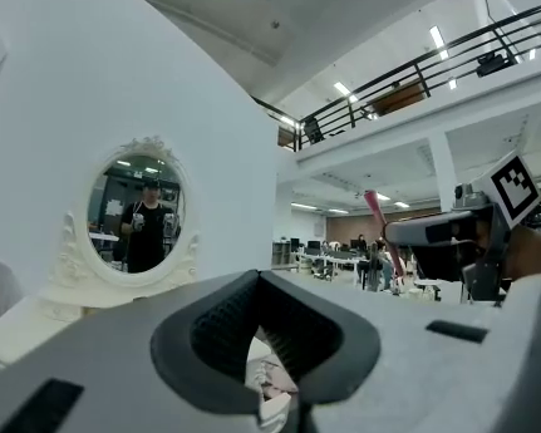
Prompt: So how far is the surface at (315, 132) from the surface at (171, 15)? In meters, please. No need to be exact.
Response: Around 4.6 m

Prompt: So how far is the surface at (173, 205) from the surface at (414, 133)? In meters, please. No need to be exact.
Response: Around 2.8 m

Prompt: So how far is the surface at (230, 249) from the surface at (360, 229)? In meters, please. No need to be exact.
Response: Around 6.4 m

